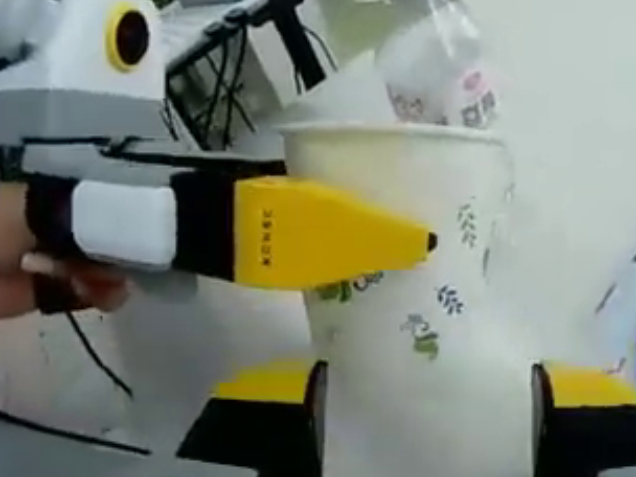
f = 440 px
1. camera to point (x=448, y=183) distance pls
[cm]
10.6 centimeters
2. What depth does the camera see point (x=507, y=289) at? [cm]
22.4 centimeters
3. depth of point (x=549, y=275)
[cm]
21.6 centimeters
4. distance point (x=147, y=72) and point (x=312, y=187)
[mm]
108 millimeters
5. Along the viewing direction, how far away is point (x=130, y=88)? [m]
0.158 meters
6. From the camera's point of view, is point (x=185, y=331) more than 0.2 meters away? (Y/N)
Y
